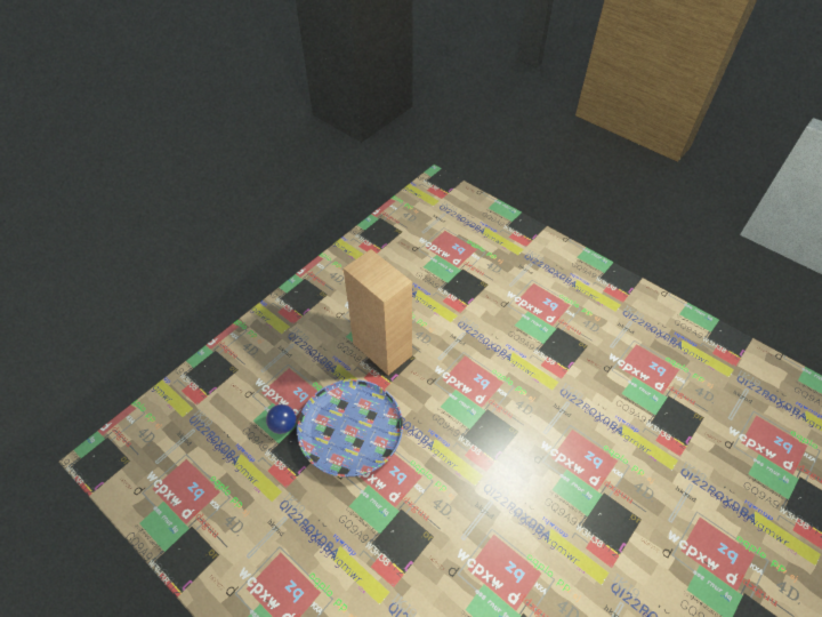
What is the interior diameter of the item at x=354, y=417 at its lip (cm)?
20
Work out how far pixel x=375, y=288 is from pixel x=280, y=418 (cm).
31
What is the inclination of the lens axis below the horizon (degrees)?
53
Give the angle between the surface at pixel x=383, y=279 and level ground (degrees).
0
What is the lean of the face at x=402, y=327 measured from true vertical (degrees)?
0
